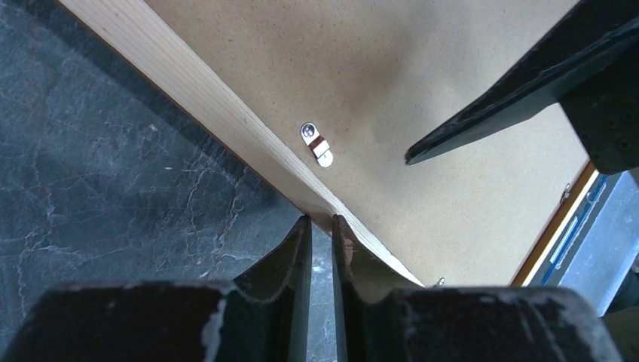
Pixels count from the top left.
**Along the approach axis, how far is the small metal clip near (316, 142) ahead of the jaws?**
Approx. 0.9 in

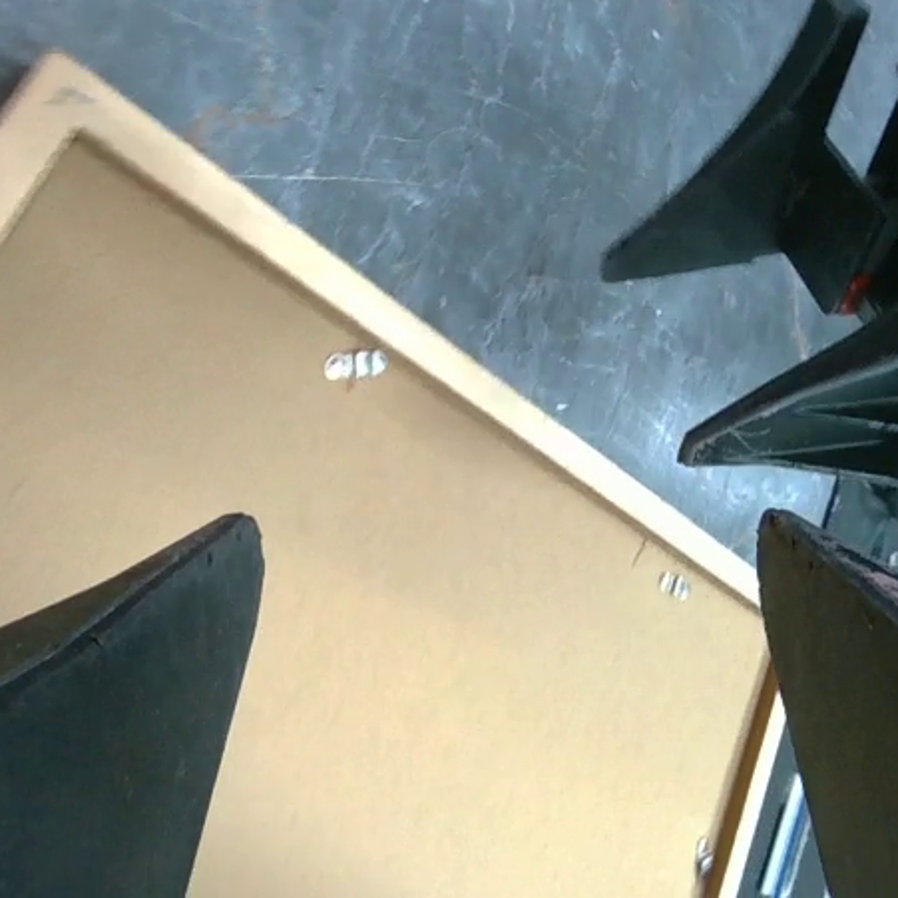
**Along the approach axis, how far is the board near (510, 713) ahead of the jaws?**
Approx. 1.9 in

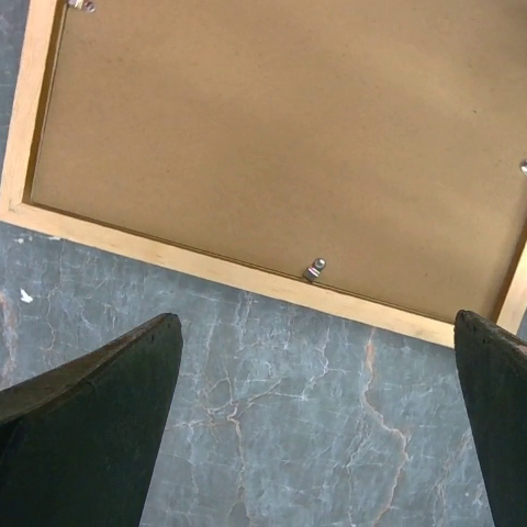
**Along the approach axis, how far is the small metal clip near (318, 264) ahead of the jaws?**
Approx. 4.4 in

